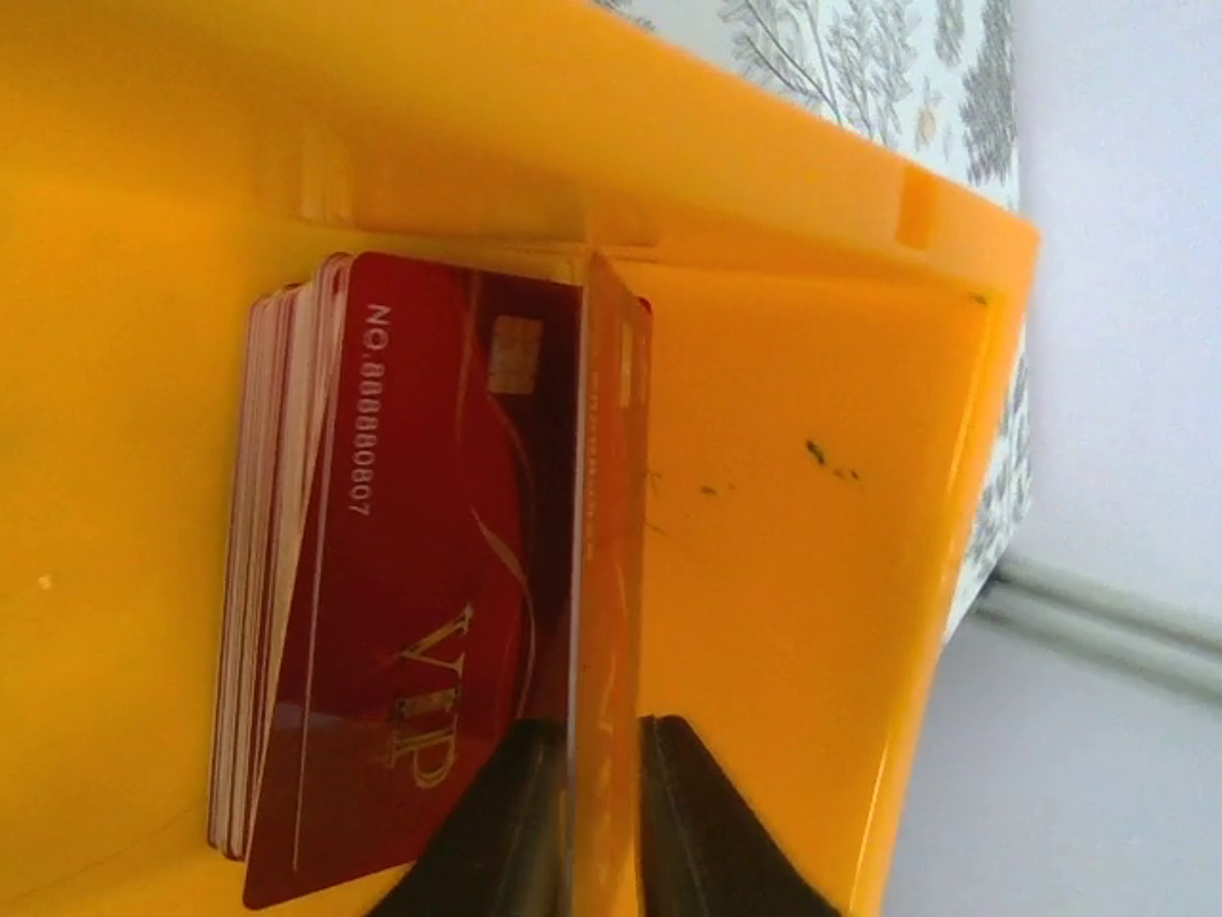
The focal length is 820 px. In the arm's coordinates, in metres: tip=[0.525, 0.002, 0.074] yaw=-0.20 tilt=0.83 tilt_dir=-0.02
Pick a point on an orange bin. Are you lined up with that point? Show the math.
Orange bin: pixel (10, 478)
Where the gripper would land if lowered vertically: (529, 708)
Gap right in the image ≈ -0.041 m
Gap up in the image ≈ 0.031 m
Image right, in the arm's axes = (cos(yaw), sin(yaw)) = (cos(-0.20), sin(-0.20)) = (0.980, -0.199)
Image up, in the arm's axes = (-sin(yaw), cos(yaw)) = (0.199, 0.980)
Move = gap right × image right + gap up × image up = -0.041 × (0.980, -0.199) + 0.031 × (0.199, 0.980) = (-0.034, 0.039) m
Goal = tip + move = (0.525, 0.002) + (-0.034, 0.039) = (0.491, 0.041) m
Distance to move = √((-0.034)² + 0.039²) = 0.052 m
Lined up (within 0.02 m)? 0.052 ≥ 0.02, so no
